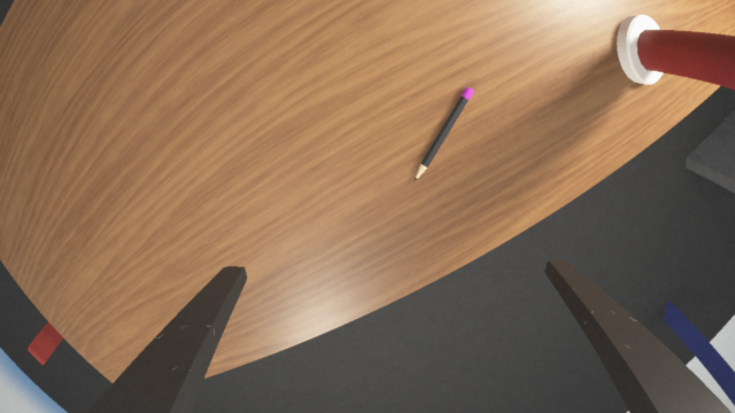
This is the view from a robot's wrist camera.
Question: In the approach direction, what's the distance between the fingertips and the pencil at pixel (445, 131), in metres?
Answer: 0.229 m

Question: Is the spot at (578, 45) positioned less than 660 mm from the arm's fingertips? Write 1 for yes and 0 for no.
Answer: 1

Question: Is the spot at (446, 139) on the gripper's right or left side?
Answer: right

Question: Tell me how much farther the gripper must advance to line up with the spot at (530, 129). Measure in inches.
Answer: 9.6 in

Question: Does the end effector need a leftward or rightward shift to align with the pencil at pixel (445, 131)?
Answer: right

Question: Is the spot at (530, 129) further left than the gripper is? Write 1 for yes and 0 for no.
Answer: 0

